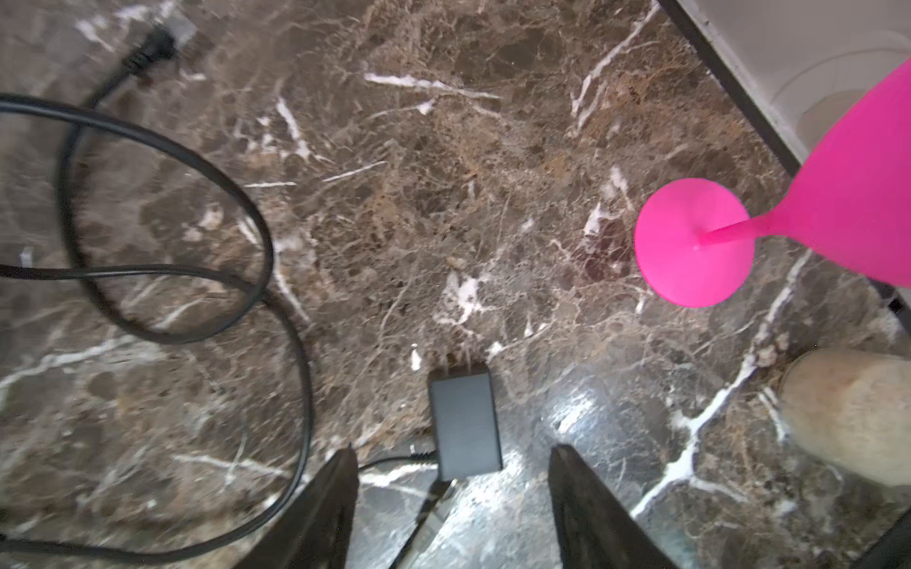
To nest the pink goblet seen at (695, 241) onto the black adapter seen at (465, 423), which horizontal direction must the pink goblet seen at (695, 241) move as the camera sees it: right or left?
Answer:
left
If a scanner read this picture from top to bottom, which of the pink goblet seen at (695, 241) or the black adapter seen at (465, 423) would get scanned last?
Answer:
the black adapter
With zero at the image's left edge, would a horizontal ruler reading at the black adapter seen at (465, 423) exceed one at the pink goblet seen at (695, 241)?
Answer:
no
